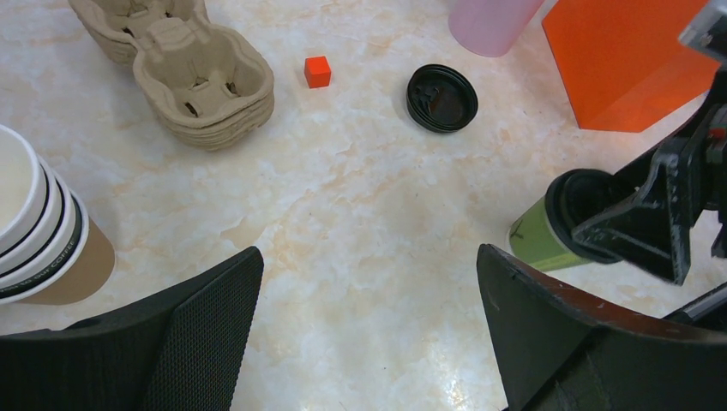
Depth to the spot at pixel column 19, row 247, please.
7.7in
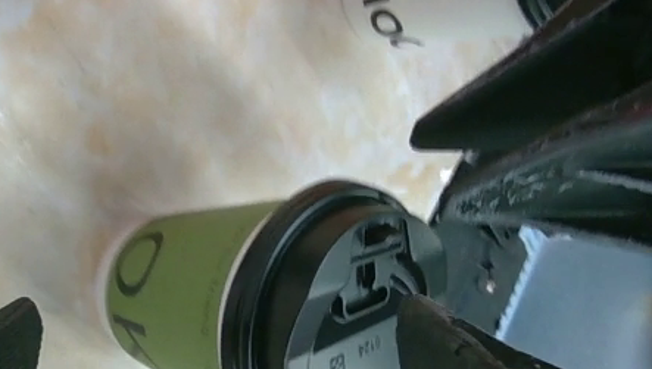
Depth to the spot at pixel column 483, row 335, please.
4.8in
